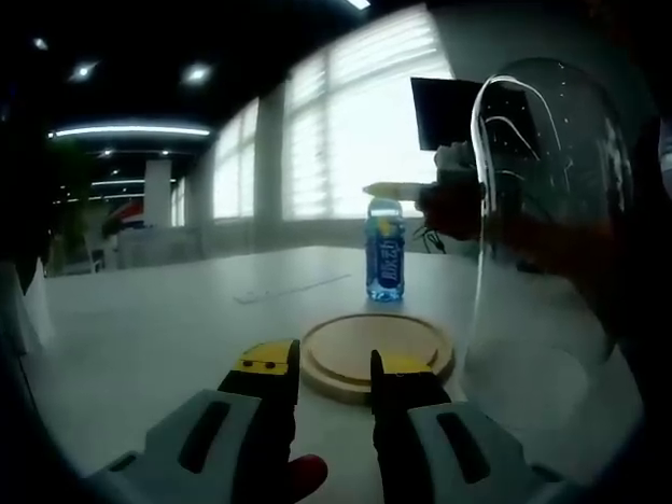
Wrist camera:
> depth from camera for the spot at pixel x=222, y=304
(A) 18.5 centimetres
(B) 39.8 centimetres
B
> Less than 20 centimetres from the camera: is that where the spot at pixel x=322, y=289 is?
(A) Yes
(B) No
B
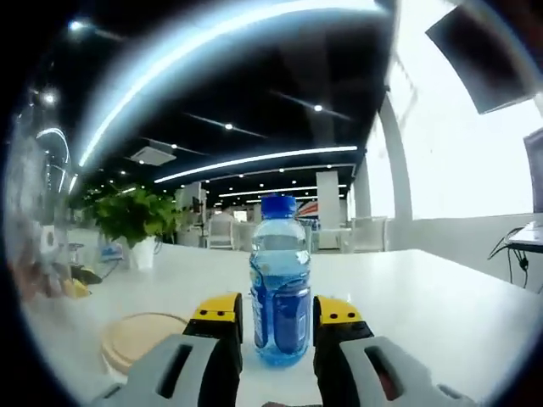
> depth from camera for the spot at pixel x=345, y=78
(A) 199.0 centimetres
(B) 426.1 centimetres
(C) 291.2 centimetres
A
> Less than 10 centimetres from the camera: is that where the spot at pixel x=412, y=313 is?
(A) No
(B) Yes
A
